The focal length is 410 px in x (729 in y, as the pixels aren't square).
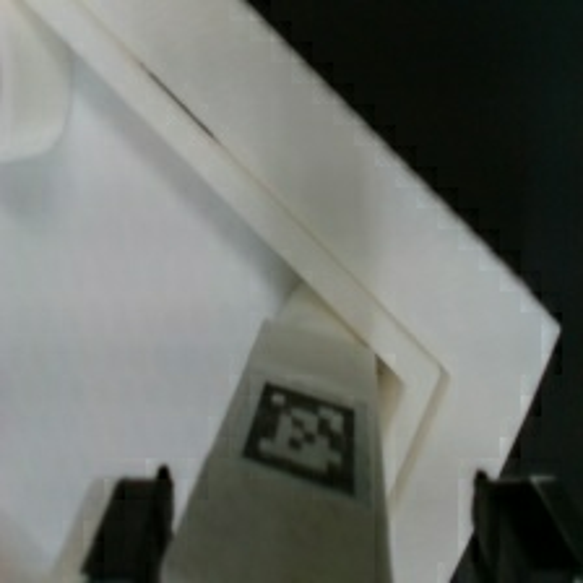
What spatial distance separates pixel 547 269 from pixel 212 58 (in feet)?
0.351

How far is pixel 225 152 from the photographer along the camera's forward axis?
0.110 m

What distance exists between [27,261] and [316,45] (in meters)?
0.113

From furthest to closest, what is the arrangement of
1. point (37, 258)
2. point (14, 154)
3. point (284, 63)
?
point (37, 258) > point (14, 154) > point (284, 63)

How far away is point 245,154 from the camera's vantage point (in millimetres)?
109

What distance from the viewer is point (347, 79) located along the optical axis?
0.419 ft

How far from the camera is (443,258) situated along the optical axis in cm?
10.6

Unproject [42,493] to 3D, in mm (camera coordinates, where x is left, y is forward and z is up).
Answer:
(102, 166, -47)

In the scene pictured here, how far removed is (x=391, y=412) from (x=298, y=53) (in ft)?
0.222

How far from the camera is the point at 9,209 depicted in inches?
5.86

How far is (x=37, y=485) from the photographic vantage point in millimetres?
166

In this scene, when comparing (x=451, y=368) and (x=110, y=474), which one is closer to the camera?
(x=451, y=368)

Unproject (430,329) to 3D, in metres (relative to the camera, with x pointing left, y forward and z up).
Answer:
(-0.036, 0.110, -0.006)

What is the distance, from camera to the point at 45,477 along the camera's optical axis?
0.165 metres

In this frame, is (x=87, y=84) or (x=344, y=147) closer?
(x=344, y=147)

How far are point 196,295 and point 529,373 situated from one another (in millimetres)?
104

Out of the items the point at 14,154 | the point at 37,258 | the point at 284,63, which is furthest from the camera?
the point at 37,258

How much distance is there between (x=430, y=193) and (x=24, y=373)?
0.499 ft

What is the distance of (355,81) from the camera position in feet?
0.419

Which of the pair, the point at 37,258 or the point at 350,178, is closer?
the point at 350,178

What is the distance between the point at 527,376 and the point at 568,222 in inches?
1.49

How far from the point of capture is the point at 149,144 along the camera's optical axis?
0.138 m

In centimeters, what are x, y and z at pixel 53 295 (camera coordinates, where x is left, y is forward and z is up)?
(8.9, 15.2, -0.2)
